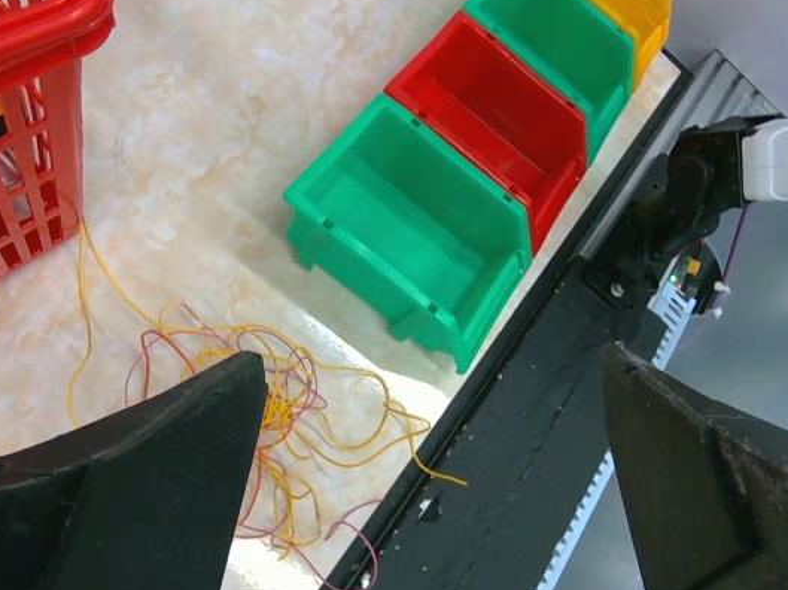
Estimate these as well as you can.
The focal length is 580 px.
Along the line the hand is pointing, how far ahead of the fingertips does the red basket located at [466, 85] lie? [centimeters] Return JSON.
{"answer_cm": 40.7}

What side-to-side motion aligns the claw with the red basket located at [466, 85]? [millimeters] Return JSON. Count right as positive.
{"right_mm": 33}

